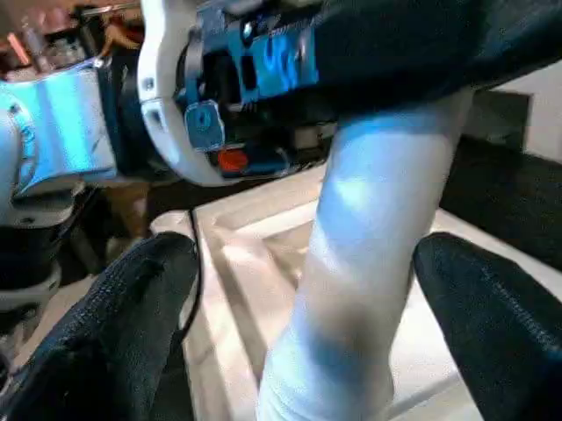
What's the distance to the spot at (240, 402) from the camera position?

roughly 30.7 cm

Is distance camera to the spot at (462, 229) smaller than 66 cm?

yes

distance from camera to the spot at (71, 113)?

roughly 16.0 cm

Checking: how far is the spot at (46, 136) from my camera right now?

roughly 16.5 cm

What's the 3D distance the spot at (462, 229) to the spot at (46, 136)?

roughly 49.6 cm

